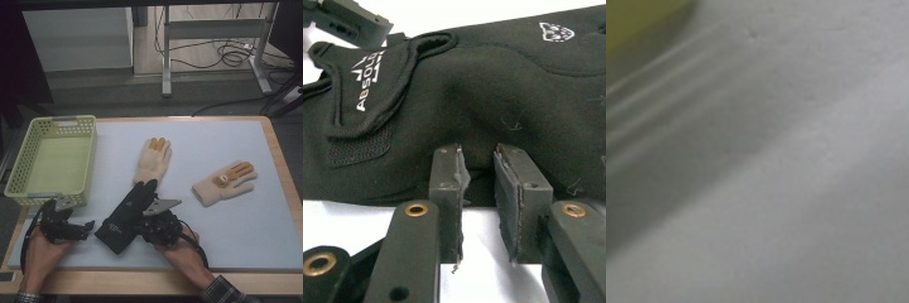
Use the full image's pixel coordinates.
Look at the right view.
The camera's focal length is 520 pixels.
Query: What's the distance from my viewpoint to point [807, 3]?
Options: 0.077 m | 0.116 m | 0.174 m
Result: 0.116 m
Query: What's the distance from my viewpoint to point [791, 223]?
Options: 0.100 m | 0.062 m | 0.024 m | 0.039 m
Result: 0.100 m
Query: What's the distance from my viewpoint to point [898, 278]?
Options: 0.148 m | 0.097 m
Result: 0.097 m
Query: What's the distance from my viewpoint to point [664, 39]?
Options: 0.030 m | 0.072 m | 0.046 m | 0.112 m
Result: 0.112 m
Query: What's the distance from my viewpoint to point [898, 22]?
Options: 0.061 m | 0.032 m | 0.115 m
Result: 0.115 m
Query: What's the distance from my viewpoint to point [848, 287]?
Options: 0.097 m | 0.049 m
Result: 0.097 m
